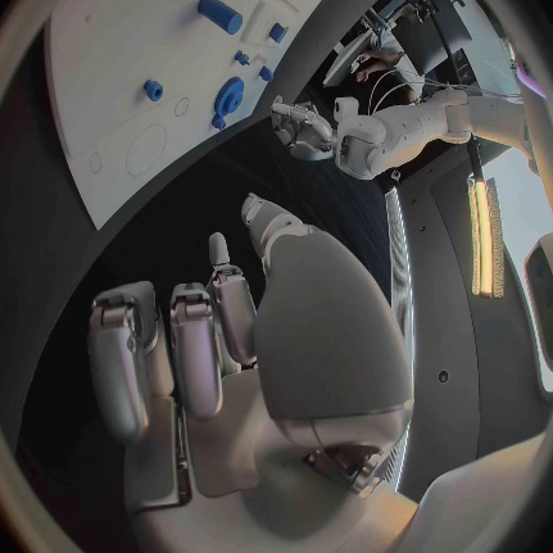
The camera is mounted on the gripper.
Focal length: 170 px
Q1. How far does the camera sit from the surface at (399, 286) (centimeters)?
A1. 152.0 cm

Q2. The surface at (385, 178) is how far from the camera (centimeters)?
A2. 242.1 cm

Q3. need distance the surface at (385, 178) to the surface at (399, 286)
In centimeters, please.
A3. 177.1 cm

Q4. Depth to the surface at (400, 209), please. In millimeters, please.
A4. 2052 mm

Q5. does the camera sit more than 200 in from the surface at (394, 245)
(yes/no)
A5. No

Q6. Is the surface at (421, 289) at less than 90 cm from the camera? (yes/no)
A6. No

